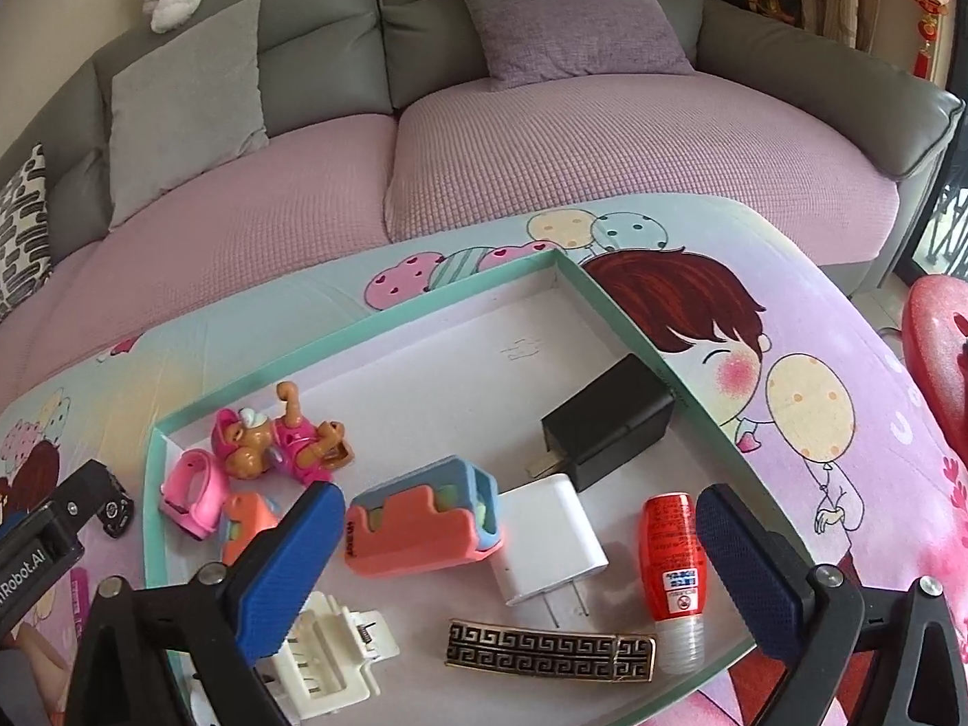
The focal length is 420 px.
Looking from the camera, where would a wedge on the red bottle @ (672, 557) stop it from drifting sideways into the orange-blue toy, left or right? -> Left.
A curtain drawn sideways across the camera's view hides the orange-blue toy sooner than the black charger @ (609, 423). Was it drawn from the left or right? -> Left.
